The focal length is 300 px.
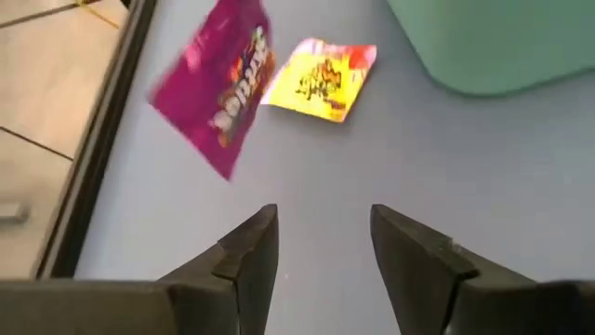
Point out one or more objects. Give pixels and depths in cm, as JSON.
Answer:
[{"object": "yellow candy packet", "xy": [321, 78], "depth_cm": 25.6}, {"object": "magenta-purple candy packet", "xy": [218, 85], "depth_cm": 13.9}]

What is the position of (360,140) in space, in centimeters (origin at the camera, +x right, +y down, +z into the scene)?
(4.6, -2.3, 23.0)

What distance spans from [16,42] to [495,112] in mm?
3395

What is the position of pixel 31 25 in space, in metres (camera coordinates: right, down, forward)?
(-2.229, -1.201, 2.475)

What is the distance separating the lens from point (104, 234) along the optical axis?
249 millimetres

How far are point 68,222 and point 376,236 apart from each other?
0.842ft

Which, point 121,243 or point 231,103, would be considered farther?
point 121,243

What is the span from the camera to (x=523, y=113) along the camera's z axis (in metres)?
0.21

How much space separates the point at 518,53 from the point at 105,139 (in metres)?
0.36

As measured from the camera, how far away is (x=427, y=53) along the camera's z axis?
243mm

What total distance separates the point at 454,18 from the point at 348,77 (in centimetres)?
10.6

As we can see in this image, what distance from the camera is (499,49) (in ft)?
0.75

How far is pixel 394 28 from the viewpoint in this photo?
27.4 centimetres

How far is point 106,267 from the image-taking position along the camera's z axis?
0.768 ft

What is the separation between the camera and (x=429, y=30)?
25.5 centimetres

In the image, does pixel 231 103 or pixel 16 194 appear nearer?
pixel 231 103

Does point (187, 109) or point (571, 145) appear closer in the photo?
point (187, 109)

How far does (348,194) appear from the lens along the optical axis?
21.3cm
